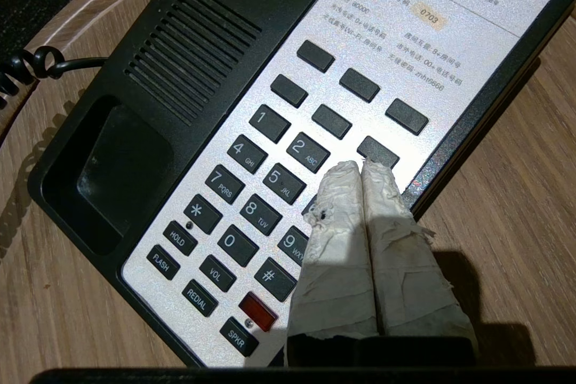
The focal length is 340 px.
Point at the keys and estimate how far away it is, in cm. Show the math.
Pixel: (278, 183)
Opposite edges: (269, 171), (299, 195)
Size in pixels = sqrt((299 - 269)^2 + (195 - 171)^2) = 38 px
Physical size ≈ 1.5 cm
Depth = focal length * physical size / size in pixels = 340 * 1.5 / 38 = 13.4 cm
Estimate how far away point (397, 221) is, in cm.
9.0
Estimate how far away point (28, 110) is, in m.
0.214
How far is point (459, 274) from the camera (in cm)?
16.1
